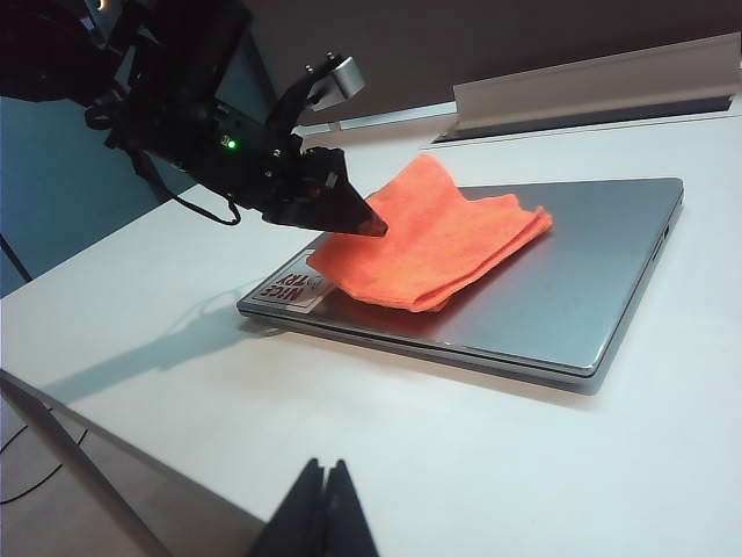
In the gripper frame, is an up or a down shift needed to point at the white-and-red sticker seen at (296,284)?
Down
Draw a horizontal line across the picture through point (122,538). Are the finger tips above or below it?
Above
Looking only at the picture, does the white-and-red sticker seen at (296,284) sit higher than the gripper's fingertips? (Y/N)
Y
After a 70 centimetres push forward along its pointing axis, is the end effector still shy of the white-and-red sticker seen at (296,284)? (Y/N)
N
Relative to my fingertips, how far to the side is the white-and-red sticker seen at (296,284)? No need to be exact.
Left by 7 centimetres
